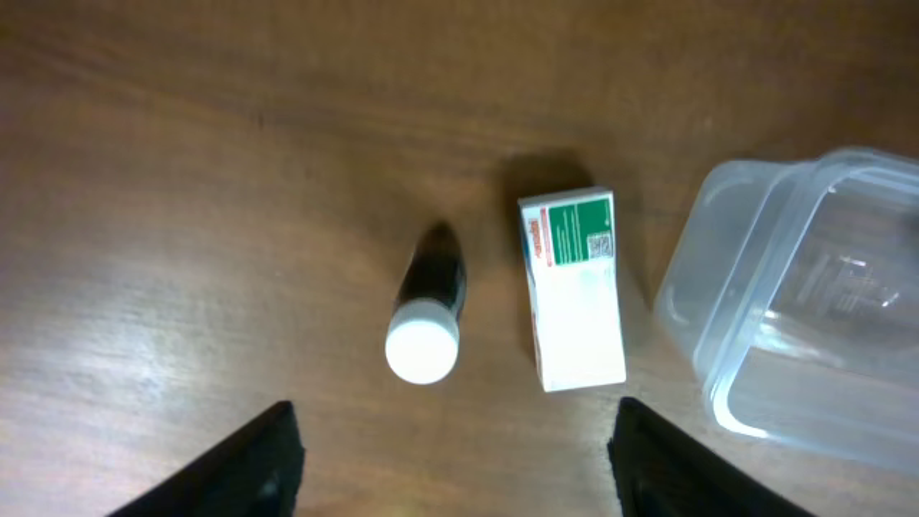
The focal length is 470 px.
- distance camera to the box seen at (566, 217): 10.1 inches
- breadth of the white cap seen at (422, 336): 1.1 inches
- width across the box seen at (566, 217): 1.9 inches
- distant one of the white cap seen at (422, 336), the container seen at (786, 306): the container
